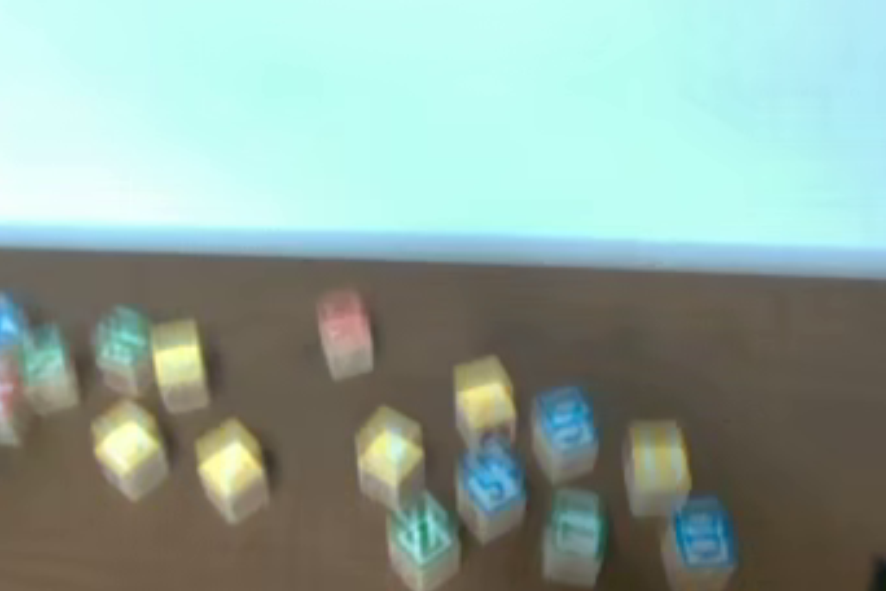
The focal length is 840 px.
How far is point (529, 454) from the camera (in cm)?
54.2
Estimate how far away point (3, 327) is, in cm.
57.0
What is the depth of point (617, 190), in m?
0.601
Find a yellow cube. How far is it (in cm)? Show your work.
Position in the image: (229, 449)
Edges: (202, 481), (264, 460)
Size in the image = √((264 − 202)² + (481 − 460)²) = 65 px
Physical size ≈ 3.7 cm
Distance = focal length × physical size / size in the image = 840 × 3.7 / 65 = 47.8 cm
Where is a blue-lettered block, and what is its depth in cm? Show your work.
Position in the image: (700, 548)
Edges: (664, 545), (734, 545)
Size in the image = 734 − 664 = 70 px
Physical size ≈ 3.8 cm
Distance = focal length × physical size / size in the image = 840 × 3.8 / 70 = 45.6 cm
